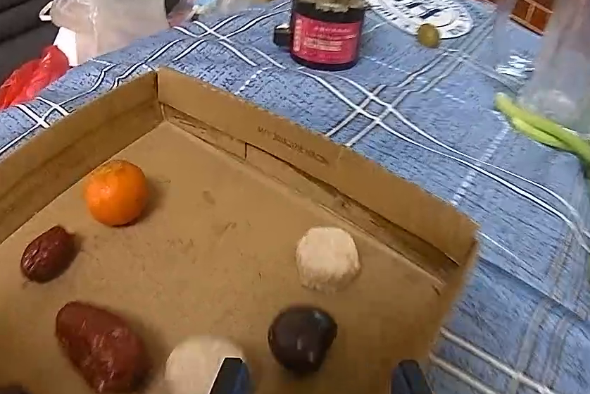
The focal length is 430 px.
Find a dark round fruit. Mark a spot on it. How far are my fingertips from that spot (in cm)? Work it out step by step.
Where the fingertips would meet: pixel (320, 376), depth ≈ 12.9 cm
Dark round fruit: pixel (302, 335), depth ≈ 15.6 cm
Ahead = object depth − fingertip depth = 15.6 − 12.9 = 2.7 cm
Right of the fingertips ≈ -0.7 cm
Down from the fingertips ≈ -0.8 cm
Distance = √(ahead² + right² + down²) = √(2.7² + (-0.7)² + (-0.8)²) = 2.9 cm
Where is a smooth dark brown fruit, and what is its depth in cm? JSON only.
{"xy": [103, 348], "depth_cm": 13.6}
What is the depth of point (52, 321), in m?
0.162
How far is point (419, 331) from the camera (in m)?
0.181
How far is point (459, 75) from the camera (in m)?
0.334
